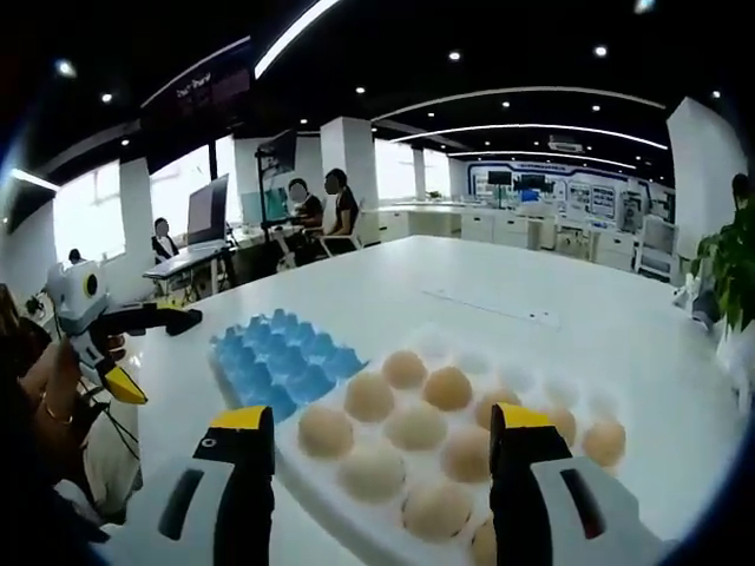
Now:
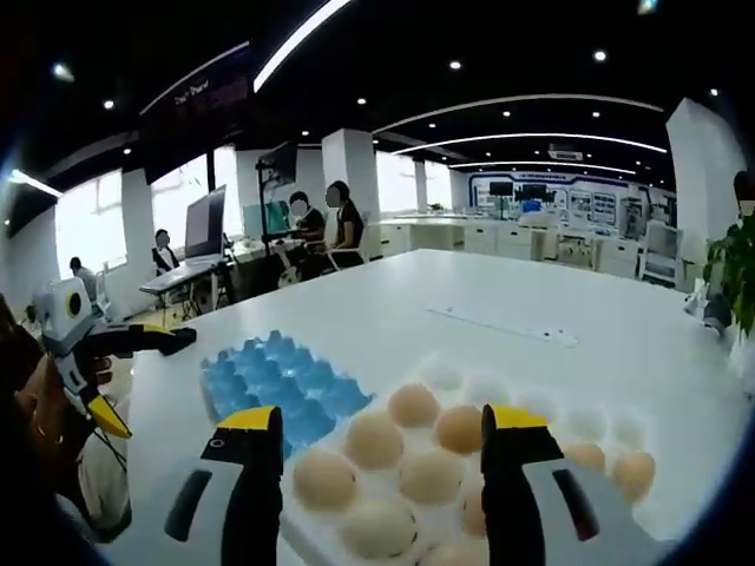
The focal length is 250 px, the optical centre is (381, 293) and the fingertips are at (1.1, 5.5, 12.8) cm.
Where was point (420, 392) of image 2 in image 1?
[411, 358]
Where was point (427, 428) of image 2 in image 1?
[416, 388]
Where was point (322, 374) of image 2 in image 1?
[323, 344]
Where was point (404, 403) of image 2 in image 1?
[396, 367]
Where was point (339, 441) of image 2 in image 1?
[338, 399]
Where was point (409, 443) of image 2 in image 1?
[400, 400]
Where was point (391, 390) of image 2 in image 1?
[384, 356]
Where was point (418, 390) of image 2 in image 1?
[409, 357]
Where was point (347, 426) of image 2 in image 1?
[345, 387]
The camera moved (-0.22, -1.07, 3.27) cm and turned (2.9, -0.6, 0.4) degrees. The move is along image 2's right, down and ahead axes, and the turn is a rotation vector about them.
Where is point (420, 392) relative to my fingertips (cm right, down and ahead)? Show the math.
In image 1: (411, 358)
Lens distortion: too large to triangulate
Estimated depth ~ 20.1 cm
Right of the camera ~ 3.4 cm
Down from the camera ~ 8.5 cm
Offset = (right, down, depth) - fingertips = (3.4, 8.5, 20.1) - (1.1, 5.5, 12.8) = (2.3, 3.0, 7.3) cm
Would closing now pinch that exact spot? no
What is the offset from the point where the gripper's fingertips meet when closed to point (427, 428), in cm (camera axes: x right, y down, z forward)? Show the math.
In image 1: (416, 388)
Lens distortion: too large to triangulate
Estimated depth ~ 17.7 cm
Right of the camera ~ 3.7 cm
Down from the camera ~ 10.9 cm
Offset = (right, down, depth) - fingertips = (3.7, 10.9, 17.7) - (1.1, 5.5, 12.8) = (2.6, 5.4, 4.9) cm
Would closing now pinch that exact spot? no
